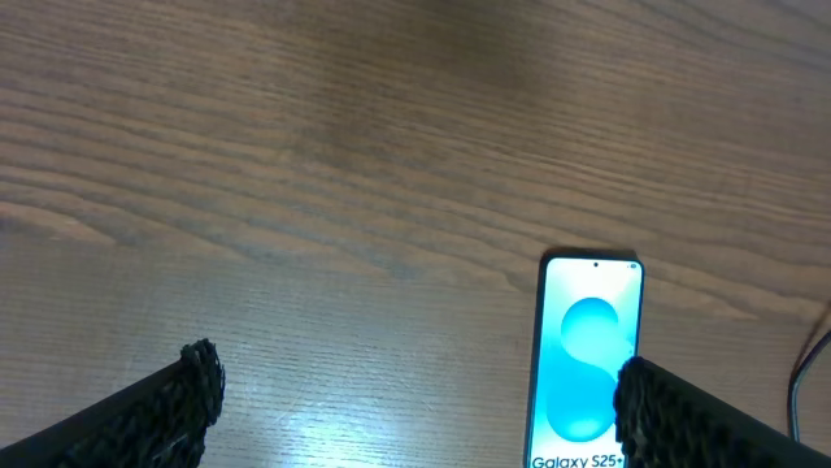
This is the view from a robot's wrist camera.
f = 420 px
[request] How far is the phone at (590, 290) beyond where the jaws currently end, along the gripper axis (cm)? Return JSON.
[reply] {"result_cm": 17.2}
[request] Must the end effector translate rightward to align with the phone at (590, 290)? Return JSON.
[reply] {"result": true}
